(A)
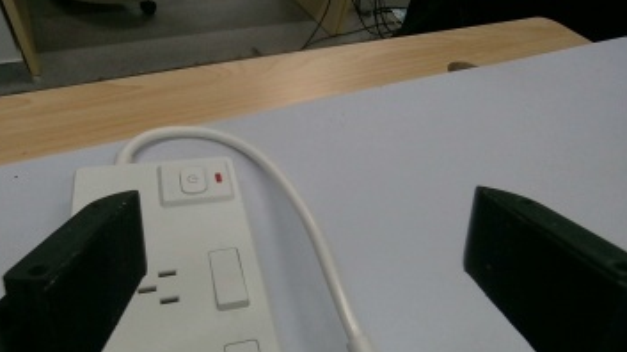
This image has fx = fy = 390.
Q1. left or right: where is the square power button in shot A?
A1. Left

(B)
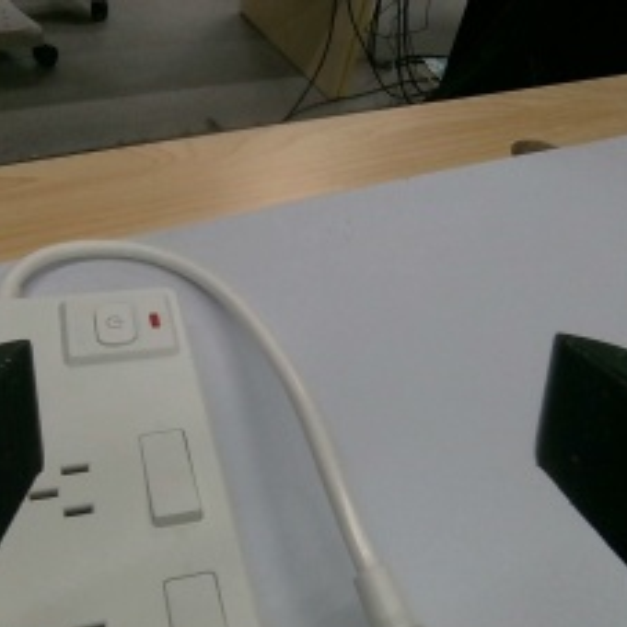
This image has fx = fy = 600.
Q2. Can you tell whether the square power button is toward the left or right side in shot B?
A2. Left

